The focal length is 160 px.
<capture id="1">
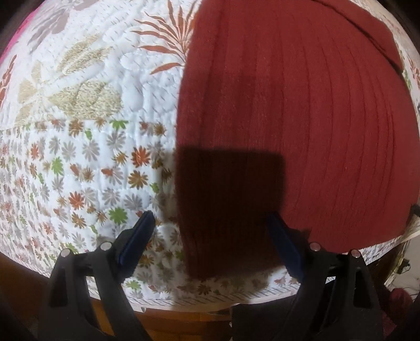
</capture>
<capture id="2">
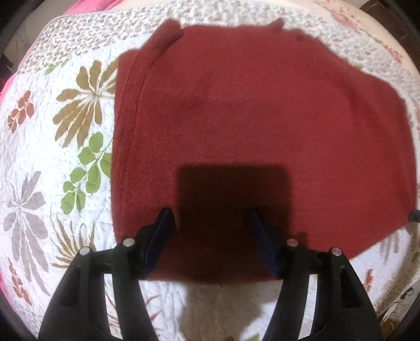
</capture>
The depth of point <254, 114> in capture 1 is 9.9 cm.
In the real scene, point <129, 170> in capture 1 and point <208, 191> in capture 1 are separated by 5.2 cm, point to point.
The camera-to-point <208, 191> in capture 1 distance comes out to 10.1 cm.
